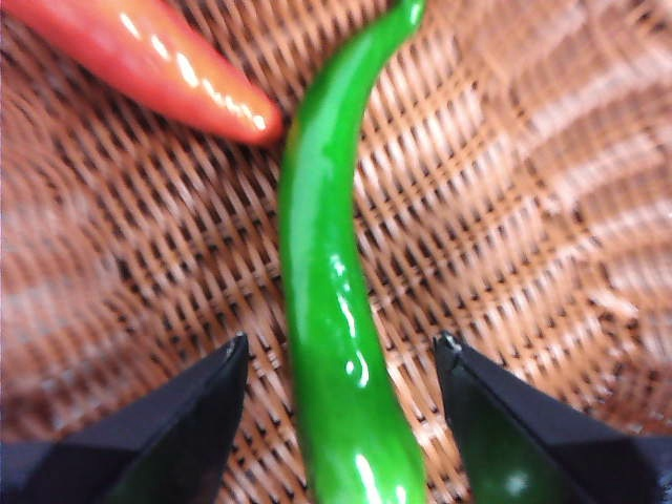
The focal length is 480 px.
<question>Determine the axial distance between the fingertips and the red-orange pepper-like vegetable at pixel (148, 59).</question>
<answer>Roughly 2.1 centimetres.</answer>
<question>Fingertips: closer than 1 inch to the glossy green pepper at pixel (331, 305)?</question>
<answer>yes</answer>
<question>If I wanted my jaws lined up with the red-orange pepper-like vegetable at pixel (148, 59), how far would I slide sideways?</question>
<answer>5.1 centimetres left.</answer>
